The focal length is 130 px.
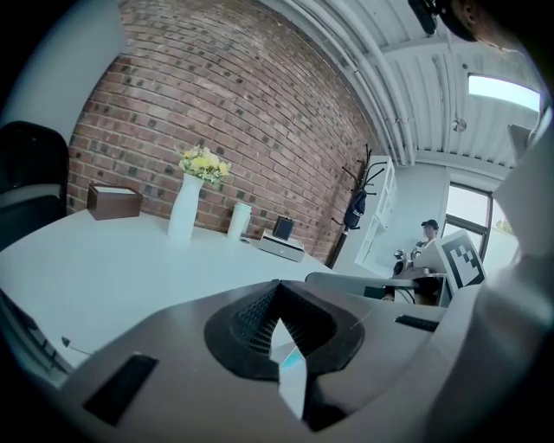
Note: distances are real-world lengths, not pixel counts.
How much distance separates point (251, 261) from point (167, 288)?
0.335m

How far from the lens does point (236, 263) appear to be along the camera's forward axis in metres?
0.466

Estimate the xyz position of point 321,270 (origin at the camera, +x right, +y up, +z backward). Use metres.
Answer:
(0.263, -0.301, -0.723)

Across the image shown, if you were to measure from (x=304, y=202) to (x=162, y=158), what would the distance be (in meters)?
0.935

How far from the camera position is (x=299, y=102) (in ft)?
2.405

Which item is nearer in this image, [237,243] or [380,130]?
[237,243]

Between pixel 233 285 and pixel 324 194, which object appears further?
pixel 324 194

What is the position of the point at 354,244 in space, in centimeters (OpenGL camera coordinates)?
(76.8, -24.6, -117.6)

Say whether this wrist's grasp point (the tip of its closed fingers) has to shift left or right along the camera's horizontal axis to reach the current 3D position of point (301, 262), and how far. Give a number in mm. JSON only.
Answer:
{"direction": "right", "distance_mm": 134}

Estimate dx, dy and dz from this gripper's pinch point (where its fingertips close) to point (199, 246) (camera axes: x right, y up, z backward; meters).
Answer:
(-0.314, -0.051, -0.356)

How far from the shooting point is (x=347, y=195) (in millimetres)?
1323

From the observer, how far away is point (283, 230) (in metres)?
0.747

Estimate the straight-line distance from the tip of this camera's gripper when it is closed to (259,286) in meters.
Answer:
0.027

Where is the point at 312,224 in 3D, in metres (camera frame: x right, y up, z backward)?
(0.315, -0.042, -1.122)

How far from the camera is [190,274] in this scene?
305 millimetres

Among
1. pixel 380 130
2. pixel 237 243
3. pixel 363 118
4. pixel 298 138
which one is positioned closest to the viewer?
pixel 237 243

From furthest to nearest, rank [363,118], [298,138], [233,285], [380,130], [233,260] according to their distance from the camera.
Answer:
1. [380,130]
2. [363,118]
3. [298,138]
4. [233,260]
5. [233,285]

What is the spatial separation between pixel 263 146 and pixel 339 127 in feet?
2.763

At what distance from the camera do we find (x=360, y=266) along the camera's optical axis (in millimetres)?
1103

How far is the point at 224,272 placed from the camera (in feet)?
1.270

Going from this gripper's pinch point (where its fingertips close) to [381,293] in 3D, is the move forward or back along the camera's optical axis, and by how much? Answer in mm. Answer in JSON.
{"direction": "back", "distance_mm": 24}

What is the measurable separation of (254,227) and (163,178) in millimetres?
580

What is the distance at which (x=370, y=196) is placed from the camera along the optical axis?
1.150 metres

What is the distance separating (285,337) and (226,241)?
19.26 inches

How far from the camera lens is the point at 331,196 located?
1.169 meters

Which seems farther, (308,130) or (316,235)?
(316,235)

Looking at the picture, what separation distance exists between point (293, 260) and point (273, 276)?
9.36 inches
